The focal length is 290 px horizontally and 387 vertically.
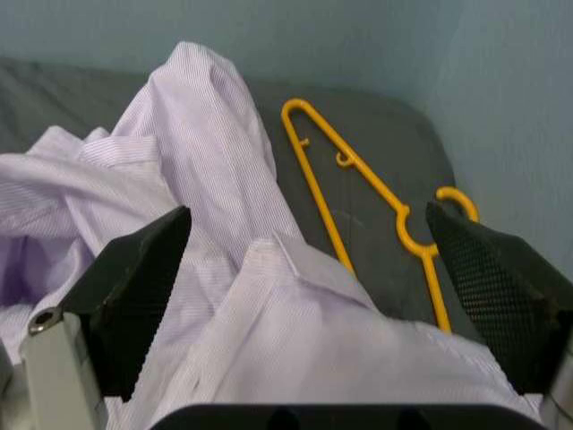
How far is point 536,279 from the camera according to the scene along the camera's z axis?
78 millimetres

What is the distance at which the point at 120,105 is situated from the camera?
43.7cm

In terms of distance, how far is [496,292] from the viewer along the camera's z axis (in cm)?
8.6

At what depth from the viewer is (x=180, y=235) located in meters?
0.109

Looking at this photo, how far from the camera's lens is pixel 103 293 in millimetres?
74

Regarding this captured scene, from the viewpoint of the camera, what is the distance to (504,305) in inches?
3.28

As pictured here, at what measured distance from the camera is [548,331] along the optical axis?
71 mm

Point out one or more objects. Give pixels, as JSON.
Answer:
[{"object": "shirt", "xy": [205, 178]}]

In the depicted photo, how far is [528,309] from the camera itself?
0.076 metres
